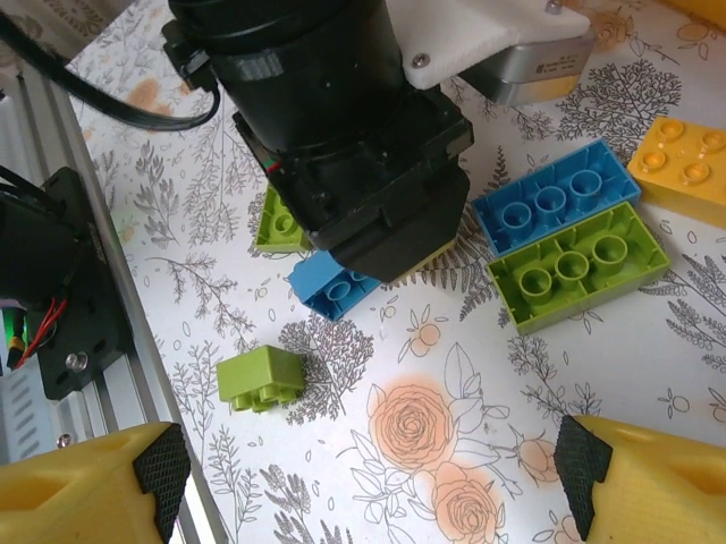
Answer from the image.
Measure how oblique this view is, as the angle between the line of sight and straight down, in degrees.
30°

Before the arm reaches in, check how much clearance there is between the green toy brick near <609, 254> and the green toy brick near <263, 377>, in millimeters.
106 mm

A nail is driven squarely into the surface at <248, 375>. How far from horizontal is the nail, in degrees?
89°

